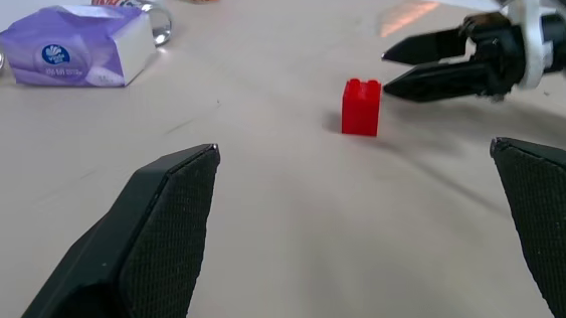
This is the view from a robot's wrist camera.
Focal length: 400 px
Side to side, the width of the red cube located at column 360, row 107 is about 3.1 centimetres.
